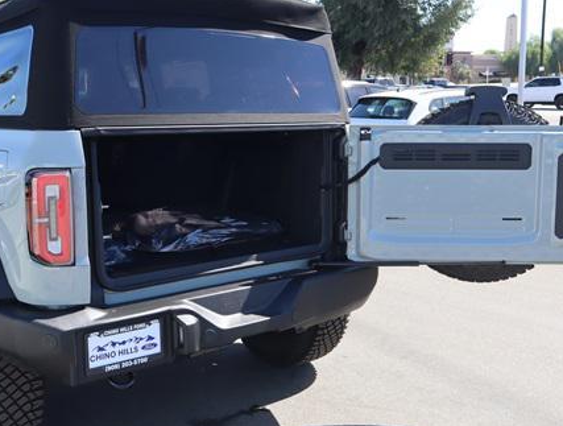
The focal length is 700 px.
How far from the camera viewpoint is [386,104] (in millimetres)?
12855

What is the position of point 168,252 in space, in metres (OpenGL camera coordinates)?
(-0.58, -0.20, -3.54)

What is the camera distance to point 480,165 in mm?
3271

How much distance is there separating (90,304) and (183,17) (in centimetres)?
136

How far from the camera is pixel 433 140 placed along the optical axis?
3249mm

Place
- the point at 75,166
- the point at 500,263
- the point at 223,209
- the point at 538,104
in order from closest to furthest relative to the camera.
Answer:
the point at 75,166 < the point at 500,263 < the point at 223,209 < the point at 538,104

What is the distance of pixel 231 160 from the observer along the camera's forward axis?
174 inches

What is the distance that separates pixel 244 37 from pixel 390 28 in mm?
20440

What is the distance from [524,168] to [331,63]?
1.15 metres

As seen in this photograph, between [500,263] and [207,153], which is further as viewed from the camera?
[207,153]

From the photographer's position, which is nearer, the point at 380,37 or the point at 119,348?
the point at 119,348

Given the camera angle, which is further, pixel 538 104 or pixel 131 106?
pixel 538 104

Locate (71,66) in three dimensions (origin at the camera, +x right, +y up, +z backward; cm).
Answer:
(-84, 58, -275)

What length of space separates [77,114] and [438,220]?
172 cm

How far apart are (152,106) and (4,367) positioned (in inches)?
50.6

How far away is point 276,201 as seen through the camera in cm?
404

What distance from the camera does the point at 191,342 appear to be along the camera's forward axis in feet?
9.21

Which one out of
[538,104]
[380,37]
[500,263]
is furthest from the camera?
[538,104]

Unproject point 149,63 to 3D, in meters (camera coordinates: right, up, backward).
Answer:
(-0.58, 0.65, -3.02)

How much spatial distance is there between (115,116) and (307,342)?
1.97 meters

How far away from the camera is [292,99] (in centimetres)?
353

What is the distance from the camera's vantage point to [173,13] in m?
3.11

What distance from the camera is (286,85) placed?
3540 mm
